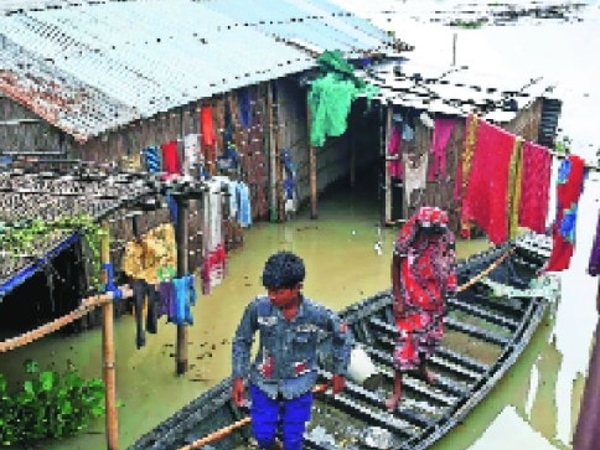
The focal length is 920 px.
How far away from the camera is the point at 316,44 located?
15687 millimetres

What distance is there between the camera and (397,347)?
7.83 meters

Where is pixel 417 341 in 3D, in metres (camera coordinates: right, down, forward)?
(0.97, 0.97, 7.75)

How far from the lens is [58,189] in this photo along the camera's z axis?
753 centimetres

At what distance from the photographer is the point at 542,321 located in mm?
10163

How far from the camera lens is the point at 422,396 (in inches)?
305

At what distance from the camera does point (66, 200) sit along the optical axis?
23.4 feet

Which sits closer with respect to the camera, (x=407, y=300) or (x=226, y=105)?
(x=407, y=300)

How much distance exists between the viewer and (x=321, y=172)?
49.5 feet

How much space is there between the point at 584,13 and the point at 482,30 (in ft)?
43.4

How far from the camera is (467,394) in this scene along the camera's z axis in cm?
752

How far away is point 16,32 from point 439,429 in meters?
6.70

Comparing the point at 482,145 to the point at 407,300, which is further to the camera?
the point at 482,145

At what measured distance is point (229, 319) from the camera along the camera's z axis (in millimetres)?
10308

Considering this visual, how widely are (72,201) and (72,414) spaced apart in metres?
1.81

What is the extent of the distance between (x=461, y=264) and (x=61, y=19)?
19.3 ft

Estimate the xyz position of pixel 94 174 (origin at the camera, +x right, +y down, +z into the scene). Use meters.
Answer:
(-1.84, -0.46, 8.16)

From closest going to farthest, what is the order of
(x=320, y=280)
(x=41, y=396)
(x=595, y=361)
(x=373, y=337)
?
(x=595, y=361) → (x=41, y=396) → (x=373, y=337) → (x=320, y=280)

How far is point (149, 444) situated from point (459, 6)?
52.3m

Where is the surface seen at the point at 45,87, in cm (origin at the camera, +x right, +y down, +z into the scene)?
(-269, -146, 956)

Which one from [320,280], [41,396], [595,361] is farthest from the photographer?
[320,280]

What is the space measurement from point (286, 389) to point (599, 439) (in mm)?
1994
